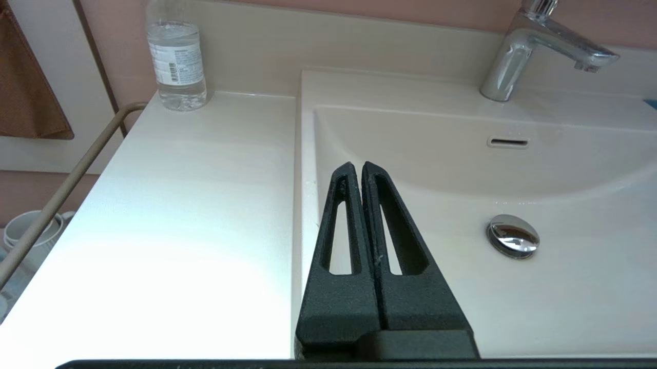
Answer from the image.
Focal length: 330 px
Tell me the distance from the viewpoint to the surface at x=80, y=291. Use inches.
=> 11.3 in
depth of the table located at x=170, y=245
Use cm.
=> 33.2 cm
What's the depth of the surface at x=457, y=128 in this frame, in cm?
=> 47.7 cm
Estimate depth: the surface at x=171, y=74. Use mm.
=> 466 mm
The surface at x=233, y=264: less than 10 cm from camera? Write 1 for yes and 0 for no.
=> 0
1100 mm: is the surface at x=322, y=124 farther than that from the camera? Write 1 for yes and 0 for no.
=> 0
